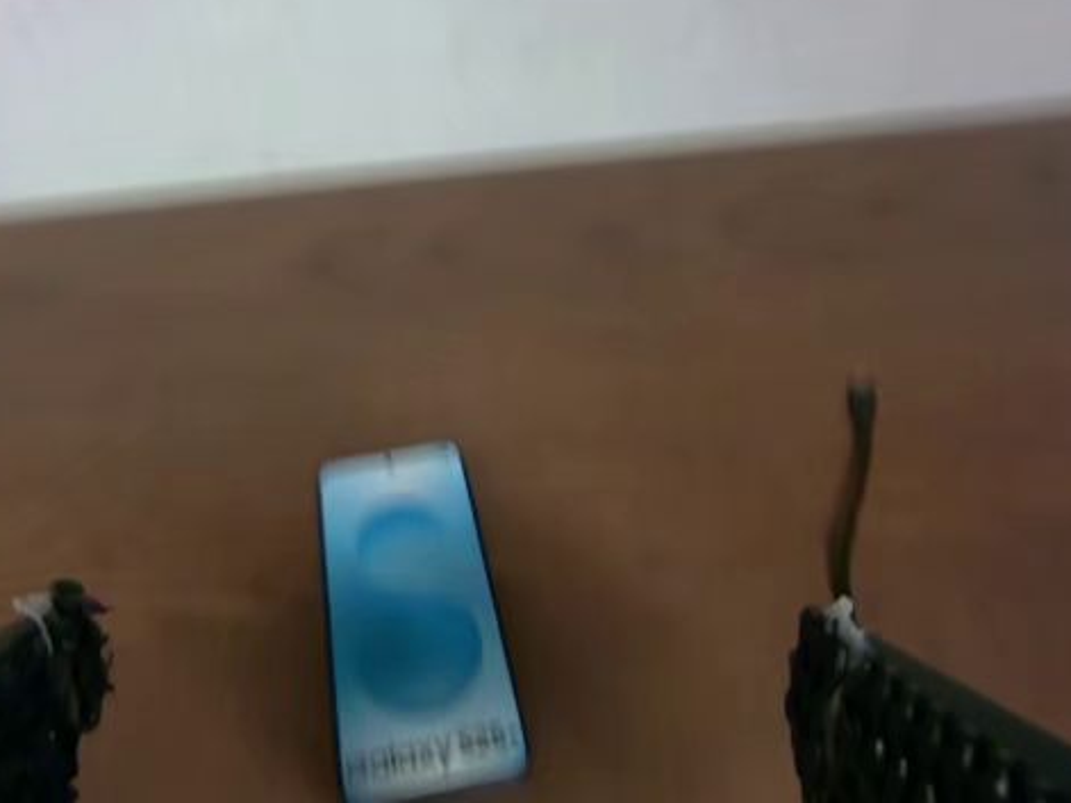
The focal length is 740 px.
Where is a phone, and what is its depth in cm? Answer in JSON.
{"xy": [424, 681], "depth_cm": 29.9}
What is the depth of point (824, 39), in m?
0.526
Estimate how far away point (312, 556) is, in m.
0.348
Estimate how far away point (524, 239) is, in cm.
49.3
